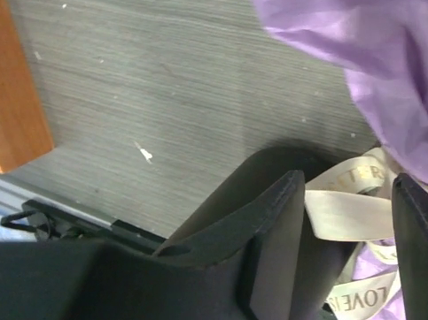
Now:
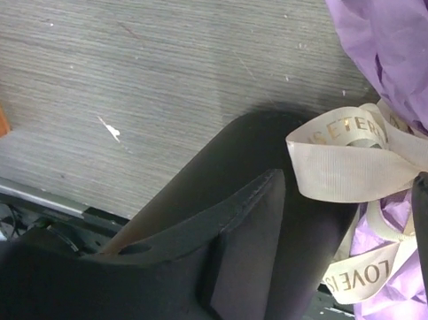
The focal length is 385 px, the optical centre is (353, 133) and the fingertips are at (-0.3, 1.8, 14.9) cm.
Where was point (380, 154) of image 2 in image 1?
[380, 202]
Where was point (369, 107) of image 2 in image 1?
[375, 152]
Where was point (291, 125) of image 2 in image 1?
[306, 162]
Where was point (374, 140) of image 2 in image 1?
[377, 184]
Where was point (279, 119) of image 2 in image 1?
[295, 156]
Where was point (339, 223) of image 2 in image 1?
[342, 251]
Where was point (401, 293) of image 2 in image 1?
[396, 317]
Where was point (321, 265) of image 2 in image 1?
[326, 285]
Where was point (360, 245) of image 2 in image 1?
[361, 271]
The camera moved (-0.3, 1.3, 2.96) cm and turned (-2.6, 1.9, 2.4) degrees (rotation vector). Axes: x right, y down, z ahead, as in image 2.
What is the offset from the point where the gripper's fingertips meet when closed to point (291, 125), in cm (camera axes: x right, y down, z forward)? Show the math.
In image 1: (306, 162)
Lens distortion: small
With the camera's turn undone = (306, 162) rotated by (2.6, -1.9, -2.4) degrees = (294, 147)
Shift in y = 147 - 125 = 22 px
Pixels from centre = 147 - 133 = 14 px
Depth = (focal length · move down - pixels from centre · move ahead) / shift = (385 · 1.3 - 14 · 2.96) / 22 = (500.5 - 41.44) / 22 = 459.06 / 22 = 20.9 cm
Right of the camera = (x - centre x) · depth / focal length = (291 - 353) · 20.9 / 385 = -3.4 cm
Down from the camera = (y - centre y) · depth / focal length = (125 - 133) · 20.9 / 385 = -0.4 cm
From the fingertips = (right, down, depth) - fingertips = (-3.4, -0.4, 20.9) - (-0.3, 1.8, 14.9) = (-3.1, -2.2, 6.0) cm
Would the fingertips close on that exact spot? no
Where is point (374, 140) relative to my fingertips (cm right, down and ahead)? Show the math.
In image 1: (377, 184)
Lens distortion: small
With the camera's turn undone = (377, 184) rotated by (2.6, -1.9, -2.4) degrees = (366, 165)
Shift in y = 165 - 140 = 25 px
Pixels from centre = 165 - 133 = 32 px
Depth = (focal length · move down - pixels from centre · move ahead) / shift = (385 · 1.3 - 32 · 2.96) / 25 = (500.5 - 94.72) / 25 = 405.78 / 25 = 16.2 cm
Right of the camera = (x - centre x) · depth / focal length = (374 - 353) · 16.2 / 385 = 0.9 cm
Down from the camera = (y - centre y) · depth / focal length = (140 - 133) · 16.2 / 385 = 0.3 cm
From the fingertips = (right, down, depth) - fingertips = (0.9, 0.3, 16.2) - (-0.3, 1.8, 14.9) = (1.2, -1.5, 1.3) cm
Would the fingertips close on that exact spot? no
